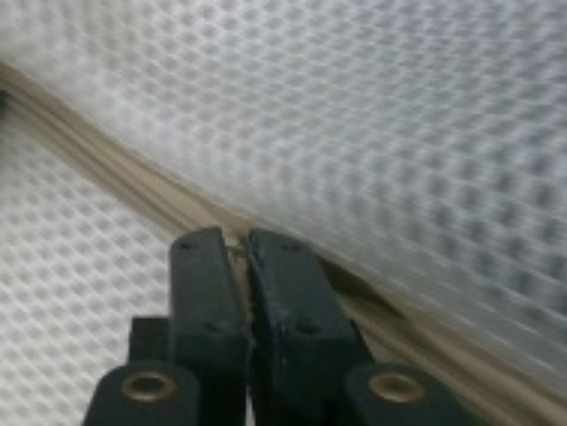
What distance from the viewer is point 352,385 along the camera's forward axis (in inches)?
2.80

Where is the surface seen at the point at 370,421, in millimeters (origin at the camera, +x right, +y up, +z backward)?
(8, -20, -65)

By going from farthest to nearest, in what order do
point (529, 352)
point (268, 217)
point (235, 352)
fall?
point (268, 217) → point (529, 352) → point (235, 352)

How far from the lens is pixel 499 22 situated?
4.59 inches

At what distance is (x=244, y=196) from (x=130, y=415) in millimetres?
60

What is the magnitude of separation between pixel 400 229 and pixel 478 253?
0.043 ft

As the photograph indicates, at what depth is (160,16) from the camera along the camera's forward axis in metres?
0.130

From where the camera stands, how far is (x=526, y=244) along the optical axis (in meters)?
0.110

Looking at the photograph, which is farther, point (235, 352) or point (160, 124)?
point (160, 124)

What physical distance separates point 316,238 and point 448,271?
22 mm

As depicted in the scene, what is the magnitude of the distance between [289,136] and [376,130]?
18mm

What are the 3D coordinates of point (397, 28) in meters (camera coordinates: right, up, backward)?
(0.020, 0.033, -0.125)

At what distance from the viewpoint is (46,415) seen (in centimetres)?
11.9

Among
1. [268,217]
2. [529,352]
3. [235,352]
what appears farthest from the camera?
[268,217]

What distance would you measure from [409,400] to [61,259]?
3.24 inches

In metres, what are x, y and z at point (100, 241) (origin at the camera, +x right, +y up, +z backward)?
(-0.037, -0.006, -0.128)

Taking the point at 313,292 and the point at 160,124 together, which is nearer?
the point at 313,292

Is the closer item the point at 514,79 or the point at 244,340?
the point at 244,340

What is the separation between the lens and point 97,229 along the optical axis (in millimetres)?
129

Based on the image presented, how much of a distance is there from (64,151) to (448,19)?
78mm

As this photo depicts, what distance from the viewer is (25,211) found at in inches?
5.25

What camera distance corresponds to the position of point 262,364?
0.270 feet

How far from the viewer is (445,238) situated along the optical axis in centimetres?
11.1
